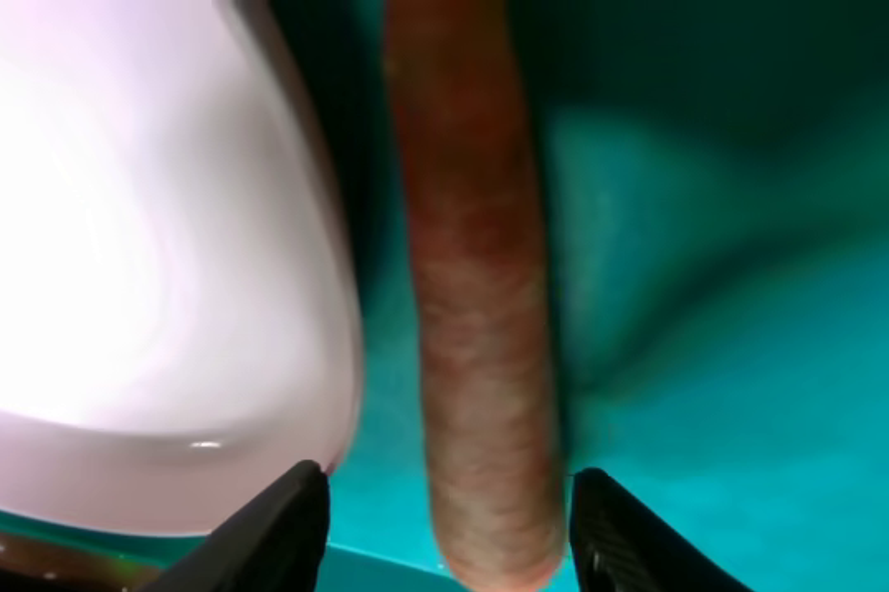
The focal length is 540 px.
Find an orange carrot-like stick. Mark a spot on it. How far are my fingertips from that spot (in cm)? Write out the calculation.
Where the fingertips would meet: pixel (446, 489), depth: about 9.5 cm
Orange carrot-like stick: pixel (475, 331), depth: about 7.1 cm
Ahead = object depth - fingertip depth = 7.1 - 9.5 = -2.4 cm
Right of the fingertips: about 0.4 cm
Down from the fingertips: about -2.9 cm
Straight-line distance = sqrt(ahead^2 + right^2 + down^2) = sqrt((-2.4)^2 + 0.4^2 + (-2.9)^2) = 3.8 cm
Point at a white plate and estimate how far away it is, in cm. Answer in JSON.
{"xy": [118, 248], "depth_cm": 10.1}
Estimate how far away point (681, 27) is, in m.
0.06
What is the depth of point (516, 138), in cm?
6.1
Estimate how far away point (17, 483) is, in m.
0.14
